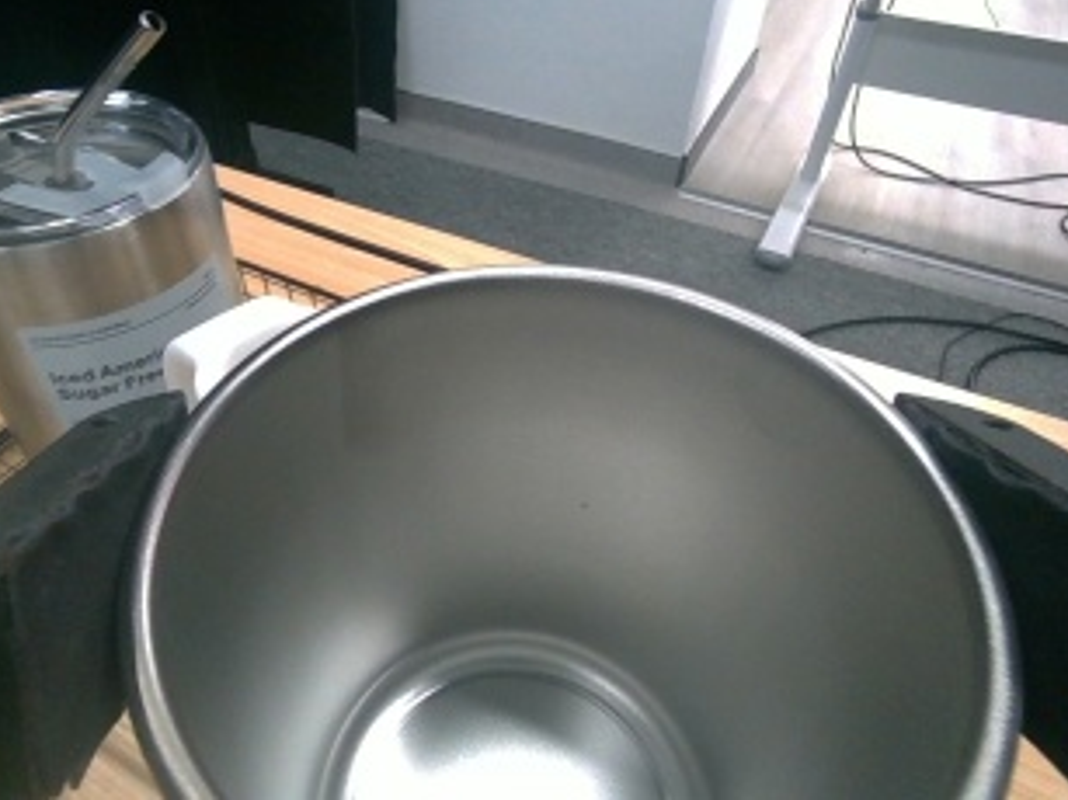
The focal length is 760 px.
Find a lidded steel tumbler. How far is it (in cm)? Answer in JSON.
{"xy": [60, 259], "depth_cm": 19.5}
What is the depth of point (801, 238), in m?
1.660
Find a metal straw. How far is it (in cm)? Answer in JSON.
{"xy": [106, 71], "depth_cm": 18.7}
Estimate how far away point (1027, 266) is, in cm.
159.4
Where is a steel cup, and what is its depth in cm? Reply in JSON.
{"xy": [568, 526], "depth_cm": 11.2}
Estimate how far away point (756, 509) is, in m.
0.096
